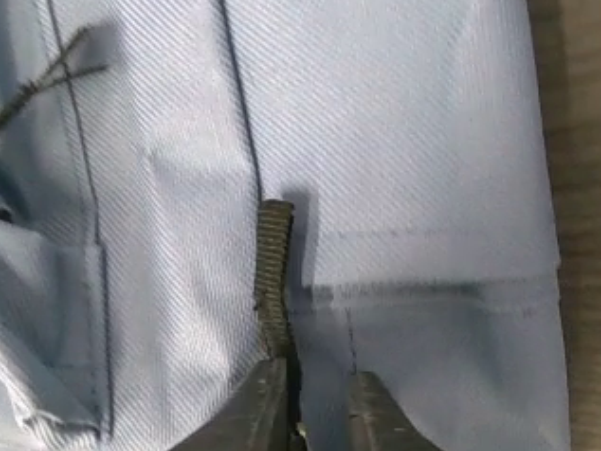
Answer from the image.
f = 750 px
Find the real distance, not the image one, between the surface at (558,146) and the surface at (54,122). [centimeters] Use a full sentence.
The 3D distance between the surface at (558,146) and the surface at (54,122) comes to 10.2 centimeters.

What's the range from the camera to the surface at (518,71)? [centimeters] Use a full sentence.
The depth of the surface at (518,71) is 12.0 centimeters.

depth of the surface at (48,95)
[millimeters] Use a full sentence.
The surface at (48,95) has a depth from the camera of 157 millimeters.

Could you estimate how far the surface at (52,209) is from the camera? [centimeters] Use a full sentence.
The distance between the lens and the surface at (52,209) is 16.3 centimeters.

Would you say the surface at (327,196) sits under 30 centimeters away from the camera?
Yep

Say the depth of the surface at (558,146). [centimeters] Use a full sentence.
From the lens, the surface at (558,146) is about 14.0 centimeters away.

